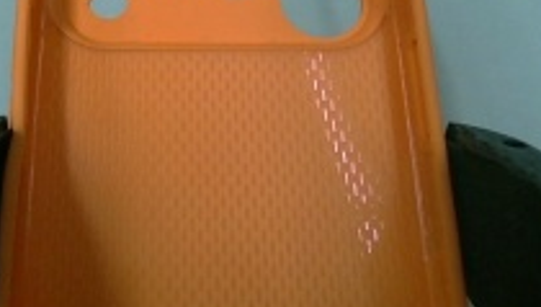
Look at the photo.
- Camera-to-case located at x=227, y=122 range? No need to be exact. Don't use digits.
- Ninety-one millimetres.
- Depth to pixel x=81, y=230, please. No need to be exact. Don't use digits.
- Eighty-three millimetres.
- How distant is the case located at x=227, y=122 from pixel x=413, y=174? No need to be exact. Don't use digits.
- Thirty millimetres.
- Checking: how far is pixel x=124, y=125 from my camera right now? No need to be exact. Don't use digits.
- Eighty-eight millimetres.
